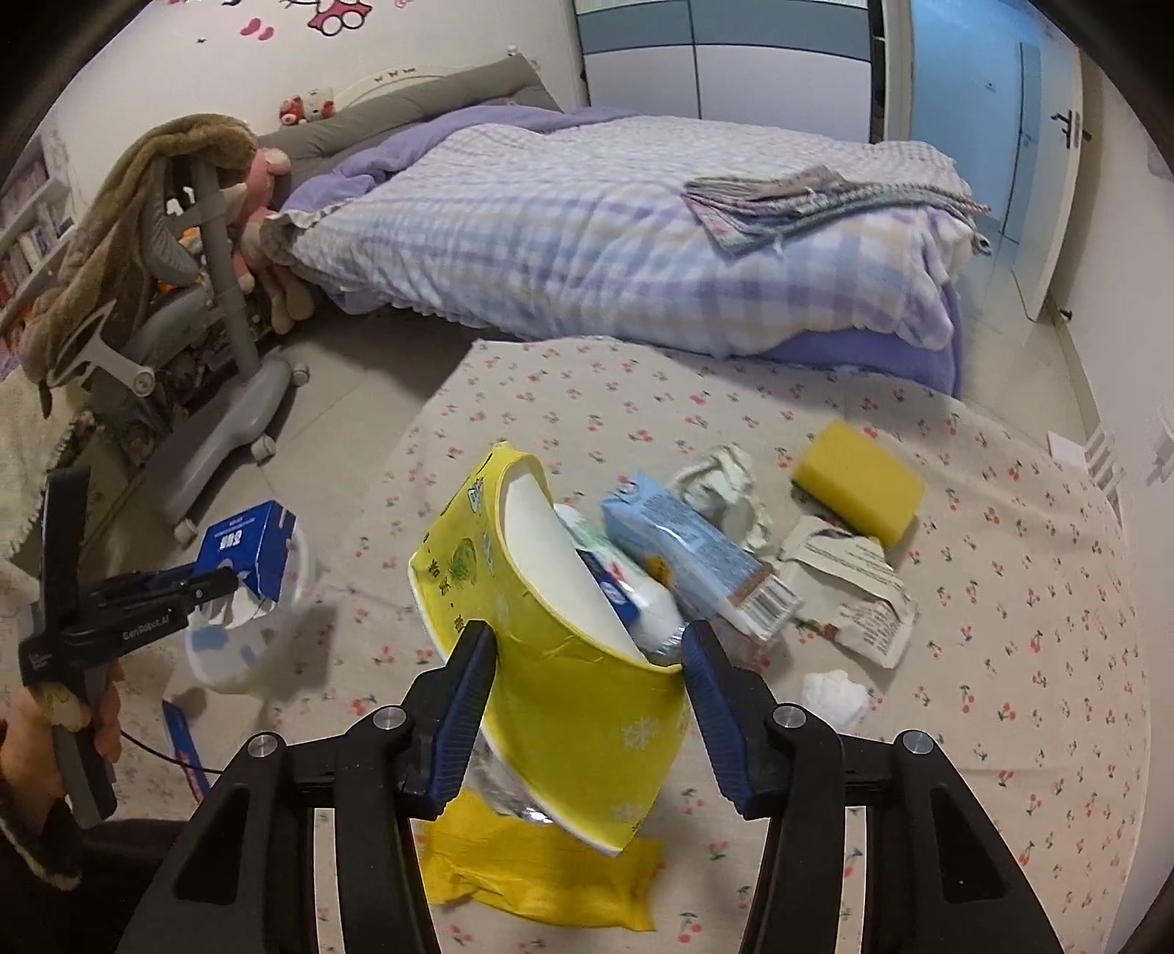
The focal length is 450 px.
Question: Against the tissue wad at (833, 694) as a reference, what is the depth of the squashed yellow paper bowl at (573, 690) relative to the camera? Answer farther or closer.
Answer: closer

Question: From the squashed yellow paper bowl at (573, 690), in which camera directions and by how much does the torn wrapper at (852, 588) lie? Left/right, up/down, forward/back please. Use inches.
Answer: right: 6.2, then up: 0.1, then forward: 4.7

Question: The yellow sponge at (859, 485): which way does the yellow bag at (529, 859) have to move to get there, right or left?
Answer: right

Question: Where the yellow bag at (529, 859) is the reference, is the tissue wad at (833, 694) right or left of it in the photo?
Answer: right

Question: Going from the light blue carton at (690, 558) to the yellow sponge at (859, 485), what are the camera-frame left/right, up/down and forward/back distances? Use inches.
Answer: right: 4.9, then up: 1.6, then forward: 1.3

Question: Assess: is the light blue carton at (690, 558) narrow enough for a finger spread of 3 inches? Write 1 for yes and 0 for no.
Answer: 1

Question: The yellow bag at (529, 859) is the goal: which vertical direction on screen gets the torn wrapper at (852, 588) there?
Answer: down

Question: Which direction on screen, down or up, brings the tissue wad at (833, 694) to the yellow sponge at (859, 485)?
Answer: up

